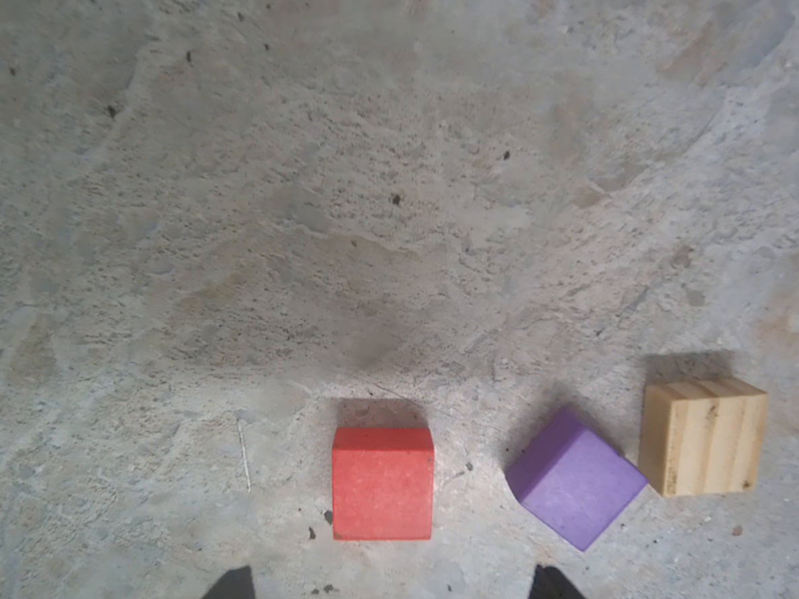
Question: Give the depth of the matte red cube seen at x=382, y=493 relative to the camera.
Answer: 5.4in from the camera.

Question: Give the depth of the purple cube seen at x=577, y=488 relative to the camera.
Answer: 5.4in from the camera.

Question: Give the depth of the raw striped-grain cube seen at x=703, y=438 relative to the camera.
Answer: 5.3in from the camera.

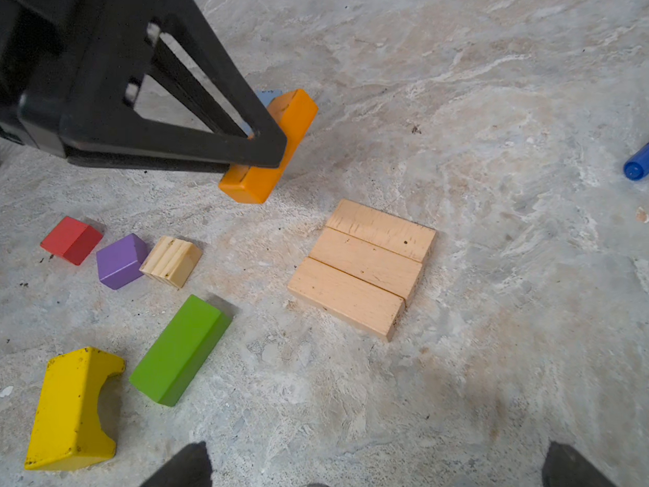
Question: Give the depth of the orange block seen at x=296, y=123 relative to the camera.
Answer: 7.0in from the camera.

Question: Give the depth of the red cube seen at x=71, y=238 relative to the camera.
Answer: 11.1in from the camera.

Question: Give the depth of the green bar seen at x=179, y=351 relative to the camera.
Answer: 8.7in from the camera.

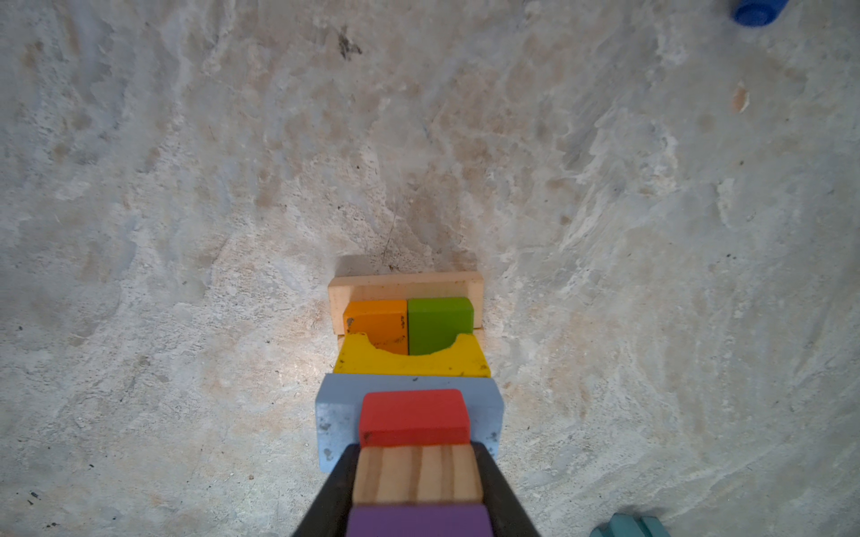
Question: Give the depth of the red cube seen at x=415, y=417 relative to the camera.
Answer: 3.2in from the camera.

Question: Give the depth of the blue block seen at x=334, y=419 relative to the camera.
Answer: 3.8in from the camera.

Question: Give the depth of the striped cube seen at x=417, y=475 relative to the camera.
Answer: 2.8in from the camera.

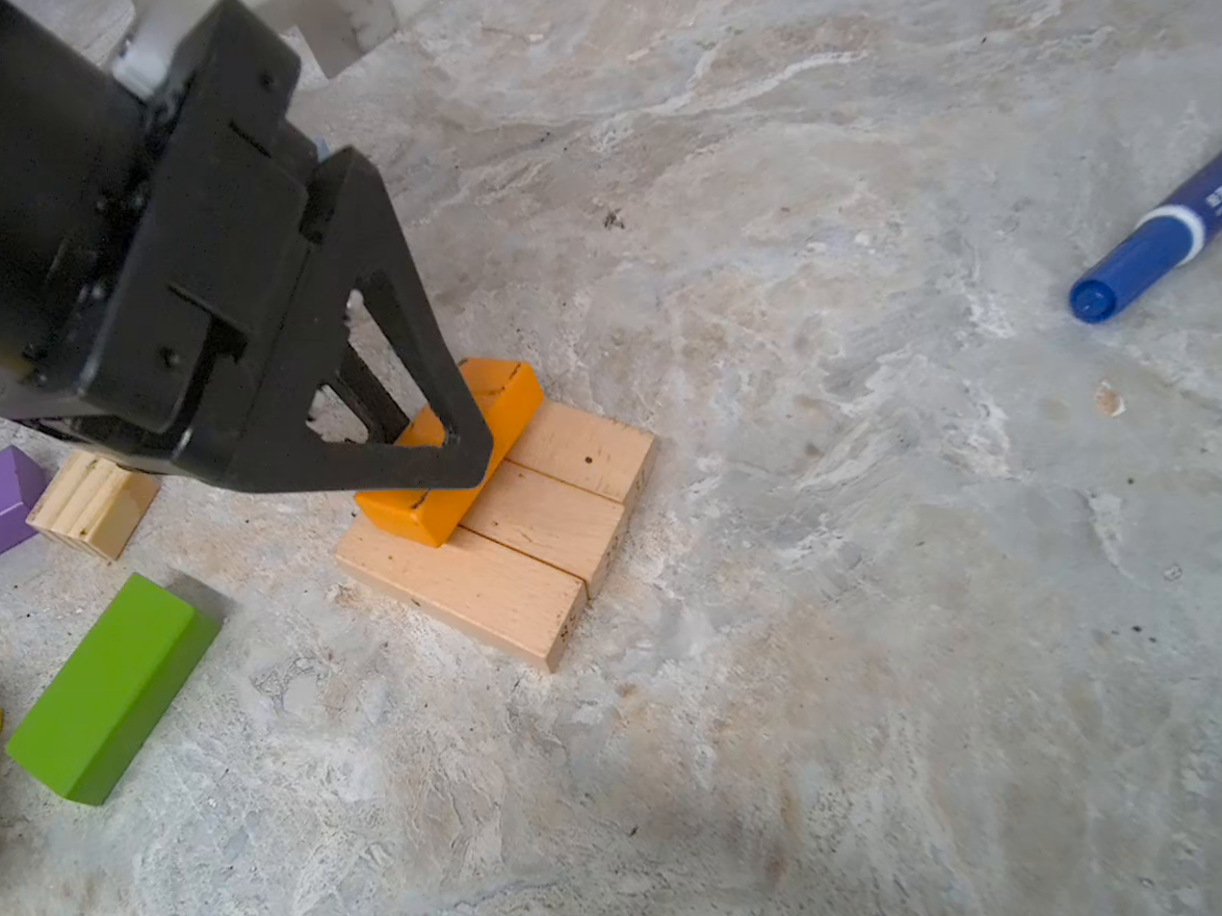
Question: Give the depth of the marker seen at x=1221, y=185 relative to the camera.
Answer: 8.5in from the camera.

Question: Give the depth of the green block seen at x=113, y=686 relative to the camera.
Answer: 8.2in from the camera.

